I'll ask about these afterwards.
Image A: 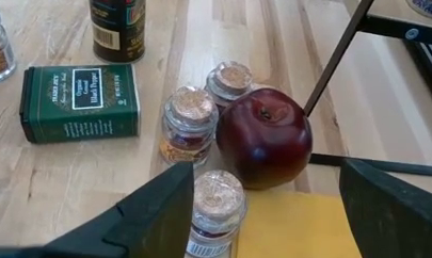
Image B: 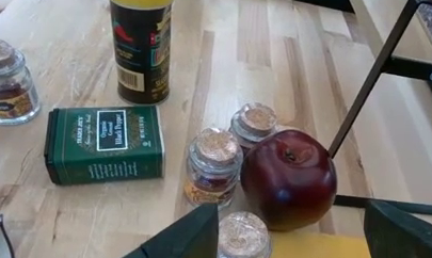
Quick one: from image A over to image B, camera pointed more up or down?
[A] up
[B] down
A

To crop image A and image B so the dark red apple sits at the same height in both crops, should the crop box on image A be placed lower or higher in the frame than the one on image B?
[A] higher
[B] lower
A

